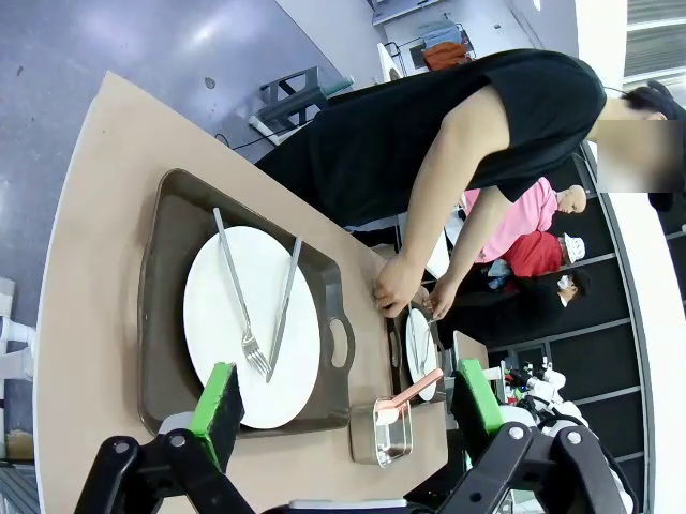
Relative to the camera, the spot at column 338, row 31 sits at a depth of 3067 millimetres.
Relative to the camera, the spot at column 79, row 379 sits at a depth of 272 millimetres.
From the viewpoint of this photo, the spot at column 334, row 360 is 659 millimetres away.
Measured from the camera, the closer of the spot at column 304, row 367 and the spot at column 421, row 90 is the spot at column 304, row 367.
